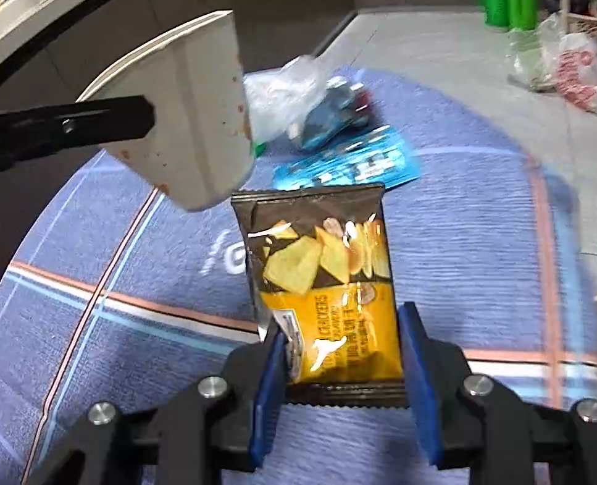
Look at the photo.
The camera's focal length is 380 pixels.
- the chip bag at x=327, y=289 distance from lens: 0.103 m
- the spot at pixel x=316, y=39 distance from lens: 1.648 m
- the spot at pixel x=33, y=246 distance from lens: 0.356 m
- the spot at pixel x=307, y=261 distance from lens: 0.105 m
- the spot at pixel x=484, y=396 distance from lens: 0.067 m
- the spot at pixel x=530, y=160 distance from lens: 0.221 m
